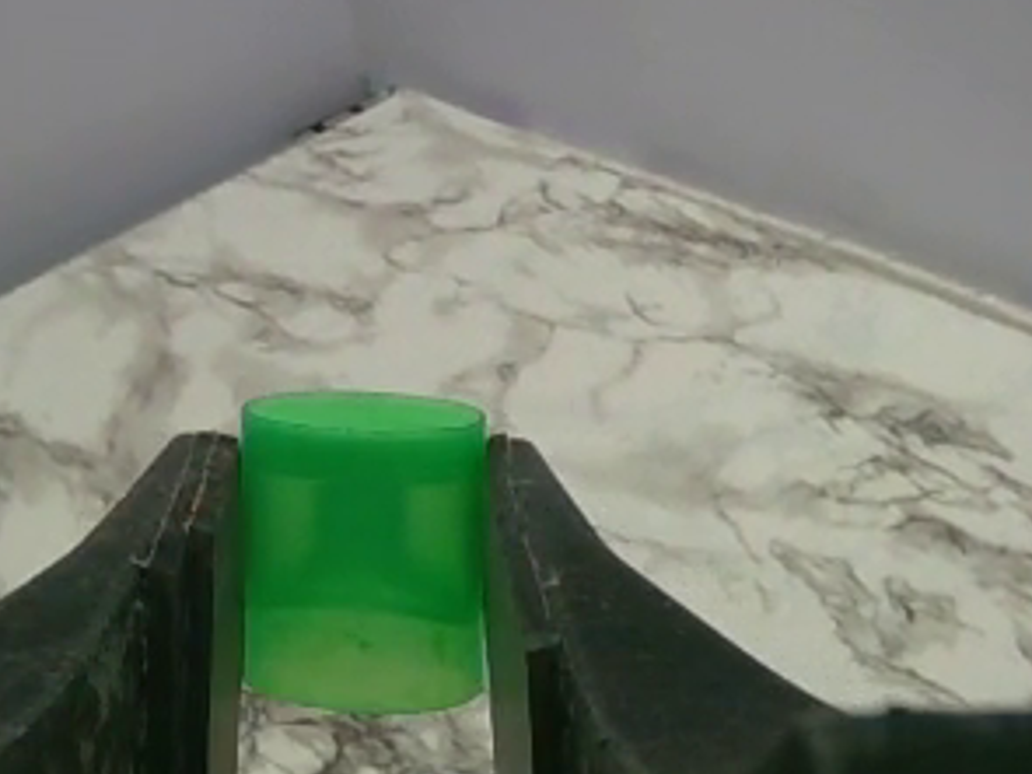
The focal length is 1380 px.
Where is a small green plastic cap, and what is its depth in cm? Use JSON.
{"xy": [362, 481], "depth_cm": 13.5}
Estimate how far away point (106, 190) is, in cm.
79.2
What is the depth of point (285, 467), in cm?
13.5
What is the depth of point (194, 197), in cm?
84.0
